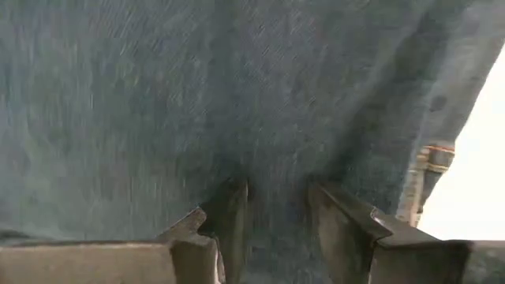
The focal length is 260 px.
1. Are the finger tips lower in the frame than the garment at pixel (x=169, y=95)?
Yes.
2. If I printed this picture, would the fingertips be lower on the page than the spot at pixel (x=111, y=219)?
No.
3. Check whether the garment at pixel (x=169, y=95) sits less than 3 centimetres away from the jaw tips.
No.
